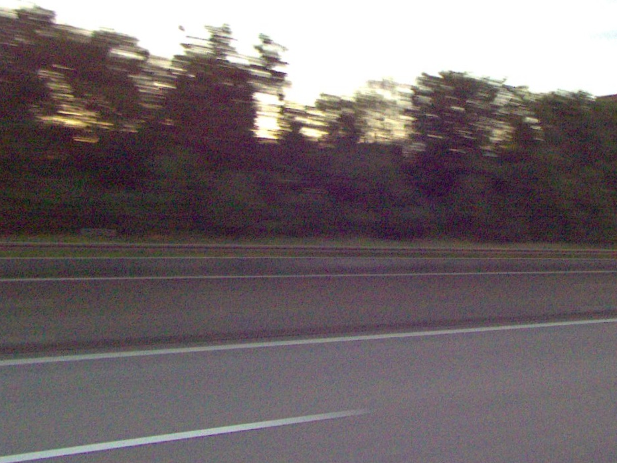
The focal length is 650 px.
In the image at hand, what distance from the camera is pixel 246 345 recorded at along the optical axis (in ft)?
29.1

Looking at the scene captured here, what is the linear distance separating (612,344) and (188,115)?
3110 cm

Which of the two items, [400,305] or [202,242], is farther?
[202,242]

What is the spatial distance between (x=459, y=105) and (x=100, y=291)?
130 feet

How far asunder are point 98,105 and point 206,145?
6.42 m

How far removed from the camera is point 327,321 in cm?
1001

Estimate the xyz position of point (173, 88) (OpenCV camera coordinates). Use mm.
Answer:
(-7605, -7820, 38245)

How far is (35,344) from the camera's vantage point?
8290 millimetres

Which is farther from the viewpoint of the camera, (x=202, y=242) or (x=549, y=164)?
(x=549, y=164)

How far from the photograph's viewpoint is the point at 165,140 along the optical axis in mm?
36779

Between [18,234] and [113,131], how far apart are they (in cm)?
694

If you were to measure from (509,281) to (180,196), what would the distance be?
2474cm

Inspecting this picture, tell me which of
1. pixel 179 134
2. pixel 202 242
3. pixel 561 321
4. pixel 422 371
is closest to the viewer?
pixel 422 371

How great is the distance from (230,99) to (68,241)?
12.5 meters

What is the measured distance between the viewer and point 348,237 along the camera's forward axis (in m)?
38.3

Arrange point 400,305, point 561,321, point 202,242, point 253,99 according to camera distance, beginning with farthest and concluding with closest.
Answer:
1. point 253,99
2. point 202,242
3. point 561,321
4. point 400,305

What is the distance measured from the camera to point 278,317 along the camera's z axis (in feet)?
32.0

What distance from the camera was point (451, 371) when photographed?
726 centimetres

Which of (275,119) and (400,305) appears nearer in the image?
(400,305)

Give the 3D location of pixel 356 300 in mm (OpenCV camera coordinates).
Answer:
(787, 1055, 10361)

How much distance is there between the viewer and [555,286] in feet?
40.3

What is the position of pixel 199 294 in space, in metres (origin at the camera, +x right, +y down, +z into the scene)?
(-1.50, 0.85, 9.32)

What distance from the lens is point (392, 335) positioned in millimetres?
9774
